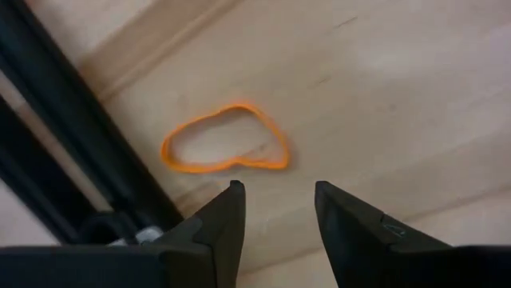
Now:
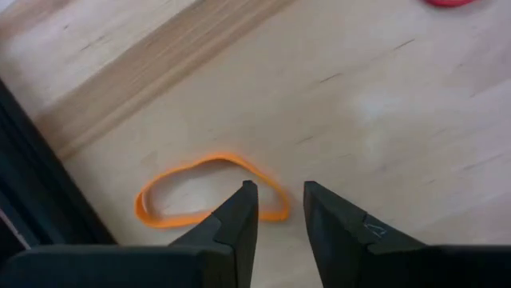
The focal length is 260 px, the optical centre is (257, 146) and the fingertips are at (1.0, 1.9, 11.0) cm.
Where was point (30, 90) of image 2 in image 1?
[72, 37]
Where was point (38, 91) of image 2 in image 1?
[79, 38]
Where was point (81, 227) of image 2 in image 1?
[128, 165]
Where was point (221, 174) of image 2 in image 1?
[238, 122]
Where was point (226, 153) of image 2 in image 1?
[243, 102]
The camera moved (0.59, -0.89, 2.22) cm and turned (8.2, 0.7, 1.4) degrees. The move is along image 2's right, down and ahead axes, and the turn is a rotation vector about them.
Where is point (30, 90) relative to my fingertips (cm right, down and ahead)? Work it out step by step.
Match in image 1: (72, 37)
Lens distortion: small
Corrected for the turn = (72, 37) rotated by (-8.2, -0.7, -1.4) degrees = (74, 82)
Disparity in x = 74 − 30 = 44 px
Pixels from centre = 74 − 257 = -183 px
Depth = (focal length × move right − pixels from centre × move ahead) ÷ disparity = (260 × 0.59 − (-183) × 2.22) ÷ 44 = (153.4 − (-406.26)) ÷ 44 = 559.66 ÷ 44 = 12.7 cm
Right of the camera ≈ -11.3 cm
Down from the camera ≈ -2.8 cm
Offset = (right, down, depth) − fingertips = (-11.3, -2.8, 12.7) − (1.0, 1.9, 11.0) = (-12.3, -4.7, 1.7) cm
Would the fingertips close on that exact spot? no
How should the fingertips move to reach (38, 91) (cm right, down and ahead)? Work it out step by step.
Match in image 1: (79, 38)
Lens distortion: small
Corrected for the turn = (79, 38) rotated by (-8.2, -0.7, -1.4) degrees = (81, 83)
Disparity in x = 81 − 38 = 43 px
Pixels from centre = 81 − 257 = -176 px
Depth = (focal length × move right − pixels from centre × move ahead) ÷ disparity = (260 × 0.59 − (-176) × 2.22) ÷ 43 = (153.4 − (-390.72)) ÷ 43 = 544.12 ÷ 43 = 12.7 cm
Right of the camera ≈ -10.9 cm
Down from the camera ≈ -2.7 cm
Offset = (right, down, depth) − fingertips = (-10.9, -2.7, 12.7) − (1.0, 1.9, 11.0) = (-11.9, -4.6, 1.7) cm
Would the fingertips close on that exact spot? no
